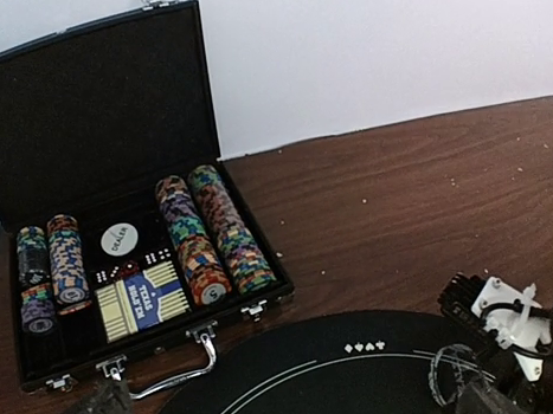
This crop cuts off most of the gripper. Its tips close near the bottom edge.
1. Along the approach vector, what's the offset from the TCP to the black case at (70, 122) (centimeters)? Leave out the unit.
32.2
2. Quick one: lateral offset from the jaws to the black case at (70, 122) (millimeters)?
left: 249
